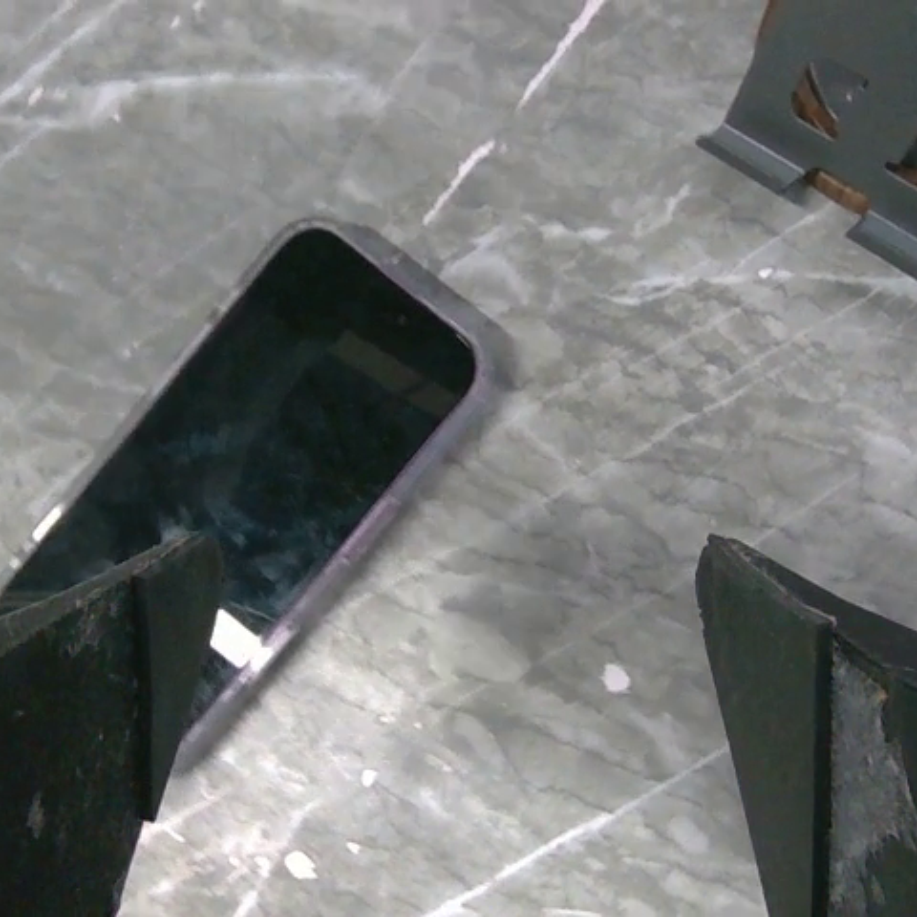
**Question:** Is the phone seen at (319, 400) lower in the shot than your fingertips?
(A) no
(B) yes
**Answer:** A

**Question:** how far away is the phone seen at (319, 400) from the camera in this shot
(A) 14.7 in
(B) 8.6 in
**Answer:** B

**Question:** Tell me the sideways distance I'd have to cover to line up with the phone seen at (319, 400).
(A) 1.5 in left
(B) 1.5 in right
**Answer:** A

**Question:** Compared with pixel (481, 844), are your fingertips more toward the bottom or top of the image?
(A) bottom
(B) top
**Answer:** B

